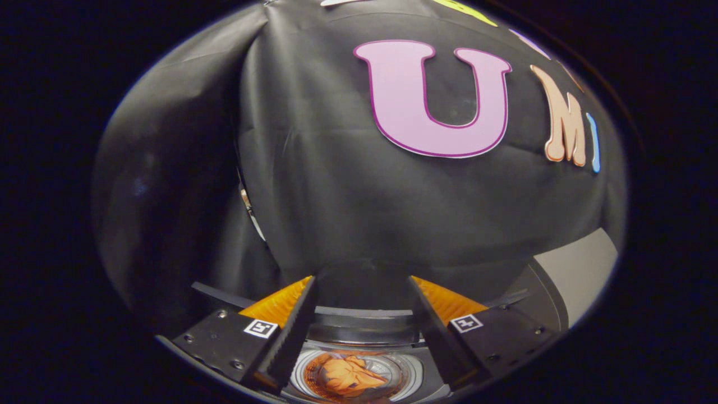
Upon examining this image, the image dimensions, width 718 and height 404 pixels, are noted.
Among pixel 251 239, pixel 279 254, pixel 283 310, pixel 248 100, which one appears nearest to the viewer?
pixel 283 310

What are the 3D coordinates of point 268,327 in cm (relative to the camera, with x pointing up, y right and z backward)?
(-6.7, -4.7, -6.3)

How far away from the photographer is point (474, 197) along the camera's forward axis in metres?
0.324

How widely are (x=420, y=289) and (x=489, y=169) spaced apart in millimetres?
306

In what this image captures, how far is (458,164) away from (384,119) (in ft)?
0.537

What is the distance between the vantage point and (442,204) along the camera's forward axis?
0.342 metres

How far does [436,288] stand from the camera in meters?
0.123

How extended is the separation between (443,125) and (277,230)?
418mm

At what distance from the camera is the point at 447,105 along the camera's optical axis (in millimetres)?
248

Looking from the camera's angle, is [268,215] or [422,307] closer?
[422,307]

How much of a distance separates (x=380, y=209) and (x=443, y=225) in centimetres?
14.1

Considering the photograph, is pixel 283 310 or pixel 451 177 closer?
pixel 283 310

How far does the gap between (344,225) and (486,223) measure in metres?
0.318

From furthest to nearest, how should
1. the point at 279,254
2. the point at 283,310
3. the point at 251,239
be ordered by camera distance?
1. the point at 279,254
2. the point at 251,239
3. the point at 283,310

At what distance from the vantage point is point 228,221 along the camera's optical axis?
0.297 m

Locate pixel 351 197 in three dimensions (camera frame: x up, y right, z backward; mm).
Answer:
(26, -23, -358)

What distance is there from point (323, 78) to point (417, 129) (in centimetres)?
20.2

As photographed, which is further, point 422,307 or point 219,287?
point 219,287

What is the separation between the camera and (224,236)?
0.934 feet

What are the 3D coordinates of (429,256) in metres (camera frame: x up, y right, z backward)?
(-0.128, 0.158, -0.402)

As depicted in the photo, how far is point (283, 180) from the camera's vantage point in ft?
1.098

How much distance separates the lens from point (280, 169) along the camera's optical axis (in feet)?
1.053

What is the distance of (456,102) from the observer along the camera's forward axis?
0.240 metres
